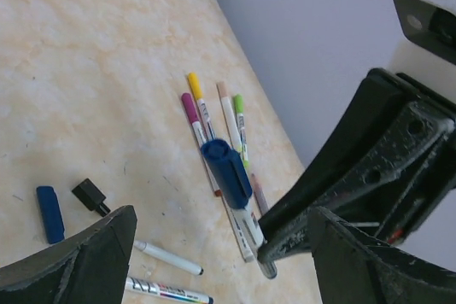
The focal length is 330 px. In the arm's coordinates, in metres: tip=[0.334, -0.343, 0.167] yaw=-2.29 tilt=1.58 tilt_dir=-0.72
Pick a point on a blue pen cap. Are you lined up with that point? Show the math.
Blue pen cap: pixel (225, 162)
Going straight down, the gripper lands at: (69, 299)
Gap right in the picture ≈ -0.016 m (measured parallel to the ground, though from here the point appears right of the landing spot)
Gap up in the picture ≈ 0.010 m
Picture right, in the arm's axes = (cos(yaw), sin(yaw)) = (cos(-2.29), sin(-2.29)) = (-0.659, -0.752)
Picture up, in the arm's axes = (-sin(yaw), cos(yaw)) = (0.752, -0.659)
Move = gap right × picture right + gap up × picture up = -0.016 × (-0.659, -0.752) + 0.010 × (0.752, -0.659) = (0.018, 0.005) m
Goal = tip + move = (0.334, -0.343) + (0.018, 0.005) = (0.352, -0.338) m
Distance to move = √(0.018² + 0.005²) = 0.019 m
Lined up (within 0.02 m)? 0.019 < 0.02, so yes
